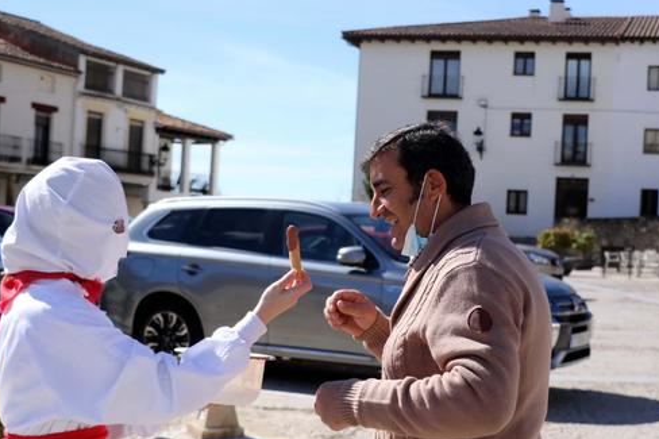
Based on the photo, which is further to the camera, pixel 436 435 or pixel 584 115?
pixel 584 115

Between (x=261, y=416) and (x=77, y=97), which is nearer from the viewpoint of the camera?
(x=261, y=416)

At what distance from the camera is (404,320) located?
236 centimetres

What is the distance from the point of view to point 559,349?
8.80 metres

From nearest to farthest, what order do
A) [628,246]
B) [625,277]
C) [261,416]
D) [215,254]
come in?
1. [261,416]
2. [215,254]
3. [625,277]
4. [628,246]

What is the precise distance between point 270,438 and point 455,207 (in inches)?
187

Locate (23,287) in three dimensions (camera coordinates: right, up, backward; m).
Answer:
(-0.75, -0.17, -2.46)

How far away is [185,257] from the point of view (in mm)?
9556

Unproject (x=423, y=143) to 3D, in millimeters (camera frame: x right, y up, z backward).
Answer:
(231, 186, -2438)

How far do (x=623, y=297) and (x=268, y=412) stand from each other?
16.1 metres

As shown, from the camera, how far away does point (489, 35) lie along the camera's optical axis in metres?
46.8

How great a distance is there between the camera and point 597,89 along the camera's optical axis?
46.7 meters

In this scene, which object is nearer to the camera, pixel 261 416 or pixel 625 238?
pixel 261 416

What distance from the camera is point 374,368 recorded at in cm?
948

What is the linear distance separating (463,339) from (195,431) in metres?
5.13

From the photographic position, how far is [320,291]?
29.6ft

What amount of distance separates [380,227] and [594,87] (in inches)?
1569

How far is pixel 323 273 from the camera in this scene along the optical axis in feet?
29.8

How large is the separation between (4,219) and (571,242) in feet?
73.1

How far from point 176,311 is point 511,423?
7.55 meters

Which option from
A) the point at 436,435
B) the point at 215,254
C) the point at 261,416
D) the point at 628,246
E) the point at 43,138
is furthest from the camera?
the point at 43,138

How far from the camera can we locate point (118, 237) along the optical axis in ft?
8.25

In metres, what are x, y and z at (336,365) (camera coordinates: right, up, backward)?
(0.08, -1.57, -10.71)
